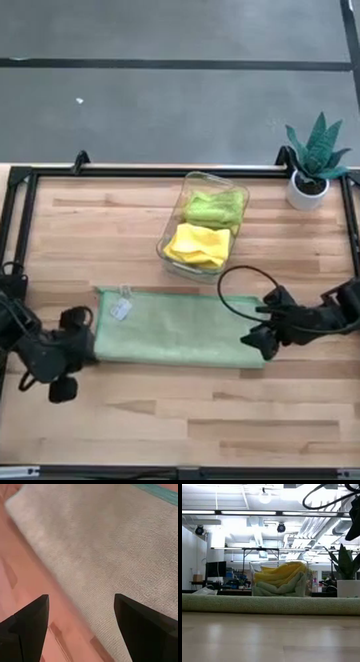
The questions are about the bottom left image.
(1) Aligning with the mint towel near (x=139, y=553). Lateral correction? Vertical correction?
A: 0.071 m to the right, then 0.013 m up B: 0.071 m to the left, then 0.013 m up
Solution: A: 0.071 m to the right, then 0.013 m up
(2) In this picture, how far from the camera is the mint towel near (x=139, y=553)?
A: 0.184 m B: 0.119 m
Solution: A: 0.184 m
